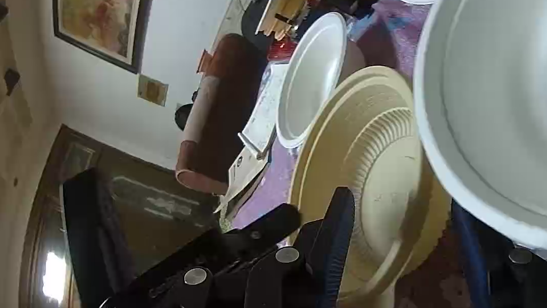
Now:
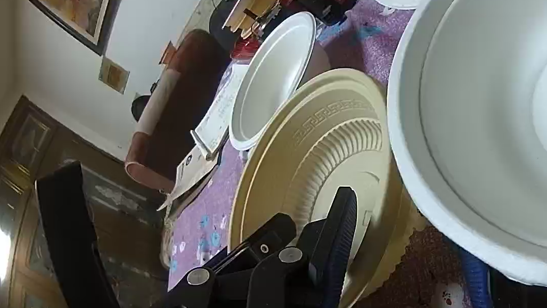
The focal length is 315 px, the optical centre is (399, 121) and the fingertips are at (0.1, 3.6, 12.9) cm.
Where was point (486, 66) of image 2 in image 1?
[503, 54]
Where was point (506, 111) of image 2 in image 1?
[524, 92]
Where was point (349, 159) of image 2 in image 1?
[391, 146]
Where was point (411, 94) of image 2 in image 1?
[434, 86]
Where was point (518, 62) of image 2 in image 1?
[533, 44]
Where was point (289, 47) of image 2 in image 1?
[323, 47]
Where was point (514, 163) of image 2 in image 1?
[533, 145]
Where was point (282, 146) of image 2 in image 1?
[329, 139]
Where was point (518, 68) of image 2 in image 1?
[533, 49]
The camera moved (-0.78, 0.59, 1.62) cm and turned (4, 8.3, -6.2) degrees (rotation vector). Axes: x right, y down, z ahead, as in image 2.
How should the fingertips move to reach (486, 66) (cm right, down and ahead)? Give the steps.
In image 1: (503, 54)
Lens distortion: too large to triangulate
Estimated depth: about 14.0 cm
Right of the camera: about 4.0 cm
Down from the camera: about -2.6 cm
Offset = (right, down, depth) - fingertips = (4.0, -2.6, 14.0) - (0.1, 3.6, 12.9) = (3.9, -6.2, 1.1) cm
Would closing now pinch that exact spot? no
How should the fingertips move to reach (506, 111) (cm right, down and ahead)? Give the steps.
In image 1: (524, 92)
Lens distortion: too large to triangulate
Estimated depth: about 13.5 cm
Right of the camera: about 4.8 cm
Down from the camera: about -0.4 cm
Offset = (right, down, depth) - fingertips = (4.8, -0.4, 13.5) - (0.1, 3.6, 12.9) = (4.7, -4.0, 0.6) cm
Would closing now pinch that exact spot? no
